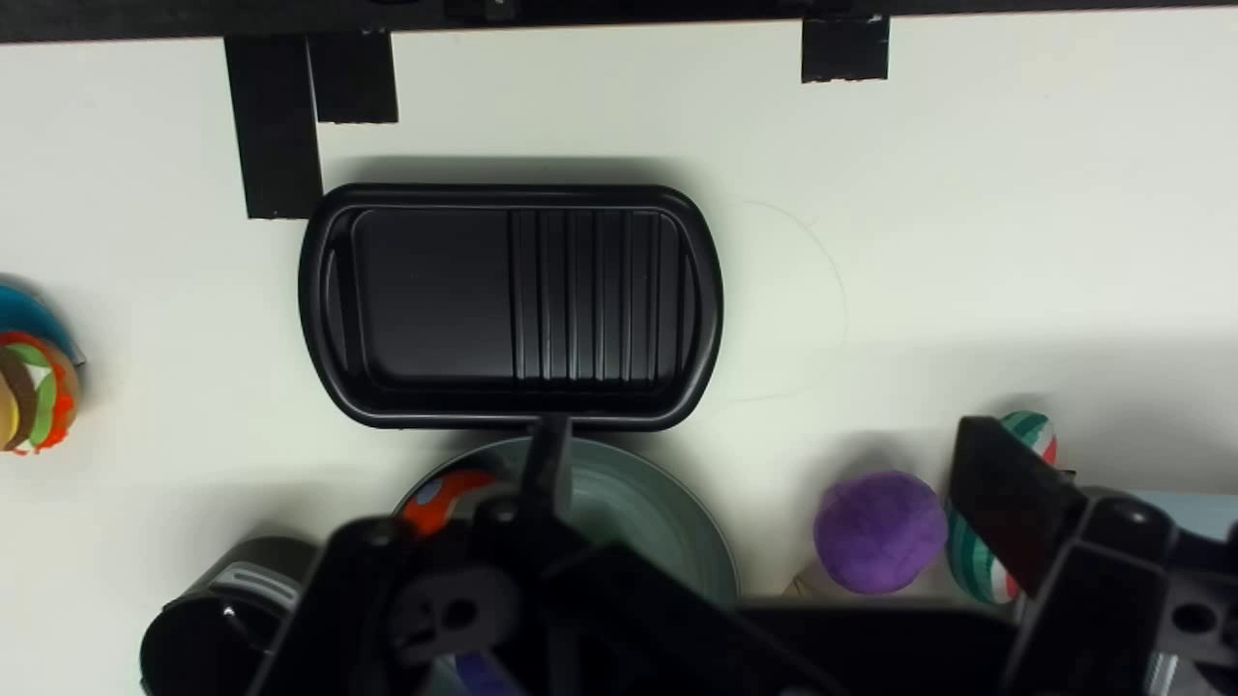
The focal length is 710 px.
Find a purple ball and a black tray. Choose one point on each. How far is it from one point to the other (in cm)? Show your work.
Purple ball: pixel (878, 528), depth: about 42.8 cm
Black tray: pixel (514, 303), depth: about 45.6 cm
Gap across the image: about 26.3 cm
Depth gap = 45.6 - 42.8 = 2.8 cm
Distance = sqrt(gap across the image^2 + depth gap^2) = sqrt(26.3^2 + 2.8^2) = 26.4 cm
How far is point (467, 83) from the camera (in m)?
0.43
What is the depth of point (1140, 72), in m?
0.41
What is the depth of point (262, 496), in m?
0.51
